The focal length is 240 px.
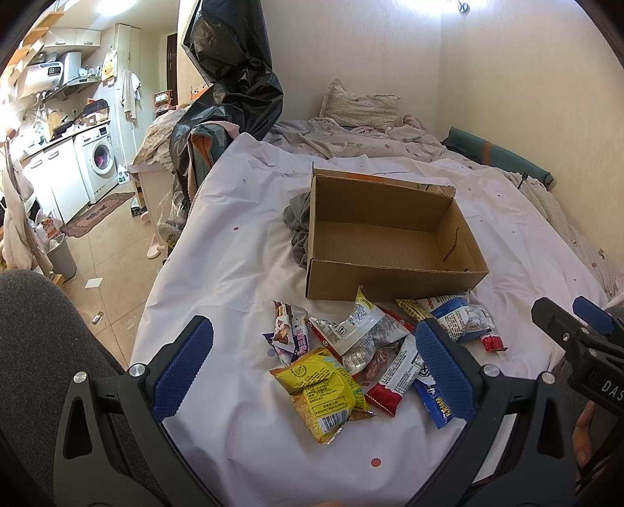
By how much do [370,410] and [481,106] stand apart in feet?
5.91

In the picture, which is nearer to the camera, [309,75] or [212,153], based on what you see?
[212,153]

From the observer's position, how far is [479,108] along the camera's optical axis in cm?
112.2

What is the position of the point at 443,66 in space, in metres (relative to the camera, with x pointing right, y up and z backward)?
(1.055, 1.488, -1.299)

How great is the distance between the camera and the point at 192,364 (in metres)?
0.08

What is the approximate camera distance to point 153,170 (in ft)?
2.38

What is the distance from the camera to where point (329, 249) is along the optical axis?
426mm

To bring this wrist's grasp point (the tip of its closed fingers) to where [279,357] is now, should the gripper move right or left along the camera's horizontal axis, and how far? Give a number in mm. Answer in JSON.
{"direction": "left", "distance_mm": 42}

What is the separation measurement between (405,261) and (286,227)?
251mm

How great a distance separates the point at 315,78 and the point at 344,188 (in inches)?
57.79

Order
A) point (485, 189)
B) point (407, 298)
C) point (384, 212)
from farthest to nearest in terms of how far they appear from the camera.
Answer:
1. point (485, 189)
2. point (384, 212)
3. point (407, 298)

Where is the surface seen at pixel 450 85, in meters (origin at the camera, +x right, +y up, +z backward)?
(1.068, 1.284, -1.312)

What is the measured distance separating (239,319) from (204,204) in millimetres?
280

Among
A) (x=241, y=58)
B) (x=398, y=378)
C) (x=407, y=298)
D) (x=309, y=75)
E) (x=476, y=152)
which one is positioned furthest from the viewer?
(x=309, y=75)

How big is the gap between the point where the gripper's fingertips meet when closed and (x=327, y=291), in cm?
20.9

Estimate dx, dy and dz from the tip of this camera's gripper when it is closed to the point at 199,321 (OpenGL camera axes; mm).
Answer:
(-51, 2, 34)

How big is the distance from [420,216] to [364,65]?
157.6cm

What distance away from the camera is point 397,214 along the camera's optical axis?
1.480ft

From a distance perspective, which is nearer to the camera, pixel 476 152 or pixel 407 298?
pixel 407 298

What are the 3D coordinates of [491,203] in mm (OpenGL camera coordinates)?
(642, 167, -681)

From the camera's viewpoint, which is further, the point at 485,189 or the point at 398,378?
the point at 485,189

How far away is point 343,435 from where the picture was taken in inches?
7.65

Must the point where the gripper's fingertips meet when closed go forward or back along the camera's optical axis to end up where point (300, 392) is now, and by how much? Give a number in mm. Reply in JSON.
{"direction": "forward", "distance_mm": 78}

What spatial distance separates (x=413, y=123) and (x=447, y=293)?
1.52m

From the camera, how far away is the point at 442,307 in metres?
0.31

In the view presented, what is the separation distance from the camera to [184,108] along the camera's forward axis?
2.638ft

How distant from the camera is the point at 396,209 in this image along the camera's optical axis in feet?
1.44
